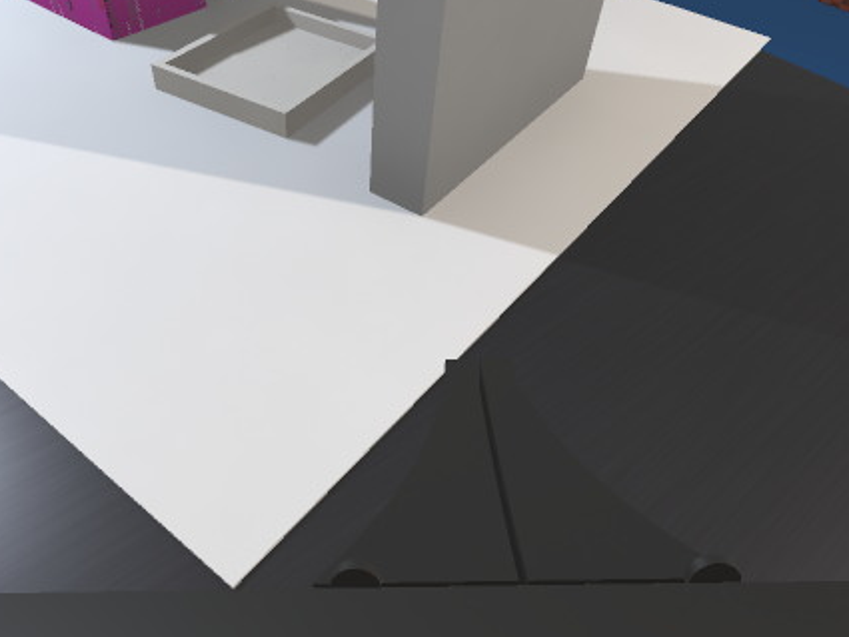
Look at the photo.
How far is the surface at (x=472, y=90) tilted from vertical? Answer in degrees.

0

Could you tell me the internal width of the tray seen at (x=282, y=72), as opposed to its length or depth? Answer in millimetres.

65

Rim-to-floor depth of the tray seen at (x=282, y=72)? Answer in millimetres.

8

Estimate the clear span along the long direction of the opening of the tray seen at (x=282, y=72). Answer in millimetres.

83

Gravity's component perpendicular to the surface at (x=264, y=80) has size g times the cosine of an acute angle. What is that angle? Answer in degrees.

0

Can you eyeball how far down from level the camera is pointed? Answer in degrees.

46

